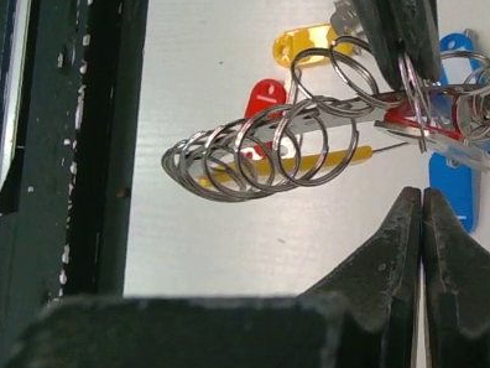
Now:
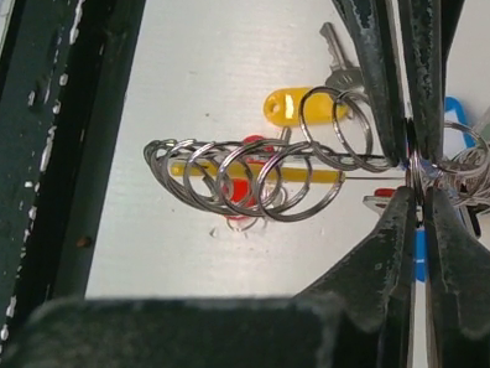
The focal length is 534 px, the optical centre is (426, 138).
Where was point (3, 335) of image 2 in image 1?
[61, 279]
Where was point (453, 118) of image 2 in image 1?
[458, 47]
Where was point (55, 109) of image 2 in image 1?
[82, 69]
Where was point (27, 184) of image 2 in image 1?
[66, 141]
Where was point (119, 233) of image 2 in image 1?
[151, 182]
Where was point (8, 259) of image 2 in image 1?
[57, 212]
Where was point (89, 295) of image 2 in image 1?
[131, 241]
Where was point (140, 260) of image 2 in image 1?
[173, 206]
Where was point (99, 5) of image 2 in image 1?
out of view
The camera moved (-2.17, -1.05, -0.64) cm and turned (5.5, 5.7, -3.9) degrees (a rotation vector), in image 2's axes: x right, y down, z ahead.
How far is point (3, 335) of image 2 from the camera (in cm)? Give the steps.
Match in image 1: (61, 279)
Lens distortion: too large to triangulate
Depth ≈ 29.5 cm
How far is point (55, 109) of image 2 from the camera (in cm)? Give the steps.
Match in image 1: (82, 69)
Lens distortion: too large to triangulate
Depth ≈ 32.0 cm
